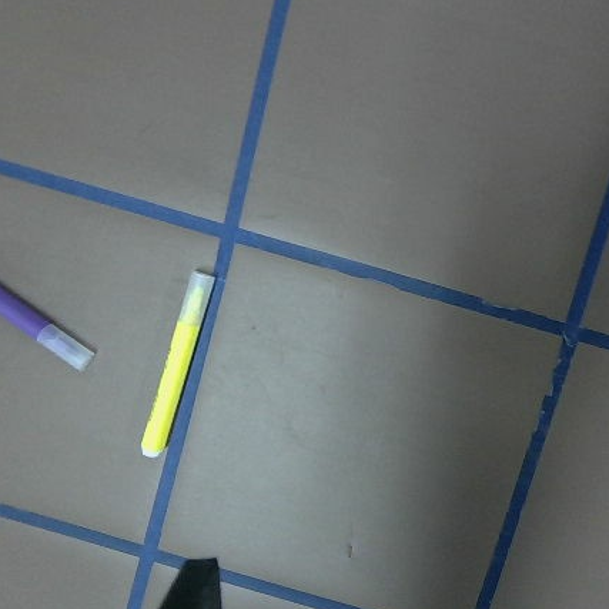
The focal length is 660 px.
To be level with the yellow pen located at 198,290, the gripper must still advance 29 centimeters.
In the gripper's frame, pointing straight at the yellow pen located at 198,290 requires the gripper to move up.
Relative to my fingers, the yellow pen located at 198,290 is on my left.
